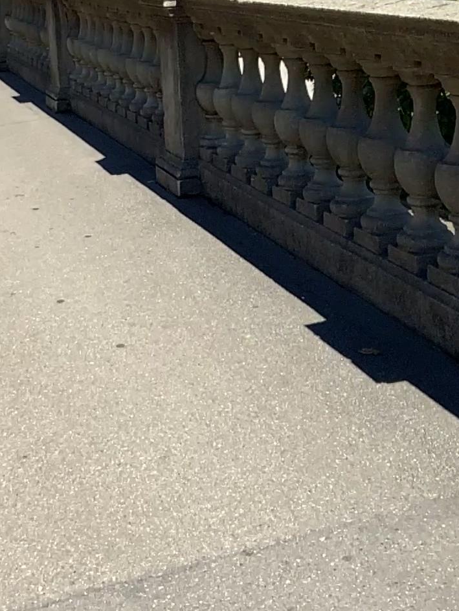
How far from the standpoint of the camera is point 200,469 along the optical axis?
2716 millimetres

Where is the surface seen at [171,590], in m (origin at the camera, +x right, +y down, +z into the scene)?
(-0.12, 0.60, 2.26)

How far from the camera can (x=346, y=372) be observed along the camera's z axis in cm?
324

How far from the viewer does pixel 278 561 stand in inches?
91.9

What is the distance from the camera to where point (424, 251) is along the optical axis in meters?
3.45

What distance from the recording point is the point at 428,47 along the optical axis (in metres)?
3.01

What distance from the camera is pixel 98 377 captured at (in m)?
3.29

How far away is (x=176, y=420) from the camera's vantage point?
2983mm

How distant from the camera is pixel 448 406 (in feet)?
9.87

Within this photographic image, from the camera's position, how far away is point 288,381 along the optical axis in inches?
126
